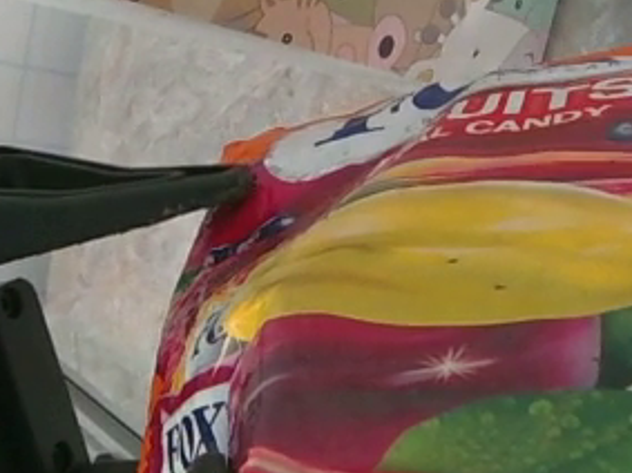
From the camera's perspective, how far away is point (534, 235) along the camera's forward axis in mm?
99

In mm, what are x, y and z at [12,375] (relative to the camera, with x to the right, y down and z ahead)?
(-71, 32, 199)

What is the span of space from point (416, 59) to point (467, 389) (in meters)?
0.26

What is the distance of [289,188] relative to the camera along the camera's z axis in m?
0.15

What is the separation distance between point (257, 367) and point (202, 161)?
0.51 meters

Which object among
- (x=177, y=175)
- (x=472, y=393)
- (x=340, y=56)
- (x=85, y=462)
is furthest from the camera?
(x=340, y=56)

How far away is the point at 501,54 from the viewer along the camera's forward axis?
35.8cm

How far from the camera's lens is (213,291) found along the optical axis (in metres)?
0.13

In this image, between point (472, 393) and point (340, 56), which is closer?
point (472, 393)

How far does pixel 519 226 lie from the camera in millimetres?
101

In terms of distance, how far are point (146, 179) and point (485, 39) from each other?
0.714 ft

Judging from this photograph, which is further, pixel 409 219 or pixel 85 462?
pixel 85 462

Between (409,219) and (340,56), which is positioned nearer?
(409,219)

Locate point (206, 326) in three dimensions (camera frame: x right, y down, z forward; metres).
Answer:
(-0.015, 0.012, 0.122)

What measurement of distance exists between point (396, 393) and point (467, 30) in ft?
0.91

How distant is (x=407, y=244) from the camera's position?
0.10 metres

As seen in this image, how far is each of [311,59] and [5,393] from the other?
16.0 centimetres

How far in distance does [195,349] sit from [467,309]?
43 millimetres

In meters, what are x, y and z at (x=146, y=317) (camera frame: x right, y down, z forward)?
(-0.125, 0.059, 0.636)

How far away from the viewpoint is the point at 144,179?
0.17 meters

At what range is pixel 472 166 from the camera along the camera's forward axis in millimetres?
114

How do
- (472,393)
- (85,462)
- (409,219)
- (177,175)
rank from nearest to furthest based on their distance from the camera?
1. (472,393)
2. (409,219)
3. (177,175)
4. (85,462)

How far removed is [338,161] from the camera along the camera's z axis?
5.76 inches
